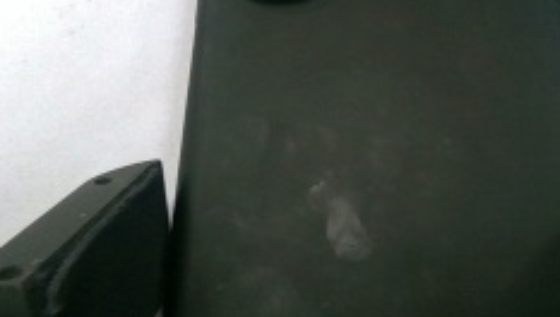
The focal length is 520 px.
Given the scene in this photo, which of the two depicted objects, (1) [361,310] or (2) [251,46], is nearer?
(1) [361,310]

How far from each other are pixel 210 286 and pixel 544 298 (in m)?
0.054

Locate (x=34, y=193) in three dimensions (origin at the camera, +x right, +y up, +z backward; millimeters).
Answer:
(-48, -7, -110)

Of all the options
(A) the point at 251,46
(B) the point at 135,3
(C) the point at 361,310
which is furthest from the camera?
(B) the point at 135,3

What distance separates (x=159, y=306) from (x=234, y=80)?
0.043 metres

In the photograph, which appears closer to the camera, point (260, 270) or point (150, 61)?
point (260, 270)

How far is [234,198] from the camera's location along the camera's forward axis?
0.094 metres

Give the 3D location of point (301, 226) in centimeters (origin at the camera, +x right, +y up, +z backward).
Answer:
(0.4, -1.2, -9.0)

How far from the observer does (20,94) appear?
0.119 meters

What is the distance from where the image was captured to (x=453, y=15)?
0.102m

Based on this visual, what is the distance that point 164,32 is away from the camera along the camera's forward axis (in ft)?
0.397

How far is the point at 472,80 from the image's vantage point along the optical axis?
96mm

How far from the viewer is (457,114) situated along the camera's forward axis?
0.094 m

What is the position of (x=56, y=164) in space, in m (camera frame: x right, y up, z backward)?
(-0.044, -0.001, -0.112)

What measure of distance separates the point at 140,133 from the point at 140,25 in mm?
27

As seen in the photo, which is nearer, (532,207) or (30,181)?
(532,207)

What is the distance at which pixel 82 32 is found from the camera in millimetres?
123

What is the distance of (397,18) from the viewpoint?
0.337 ft

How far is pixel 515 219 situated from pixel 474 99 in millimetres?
24

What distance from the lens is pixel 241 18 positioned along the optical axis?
0.351 ft

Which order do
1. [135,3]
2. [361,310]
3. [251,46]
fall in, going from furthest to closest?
1. [135,3]
2. [251,46]
3. [361,310]

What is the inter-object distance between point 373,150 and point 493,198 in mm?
23

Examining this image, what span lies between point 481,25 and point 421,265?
0.050 metres
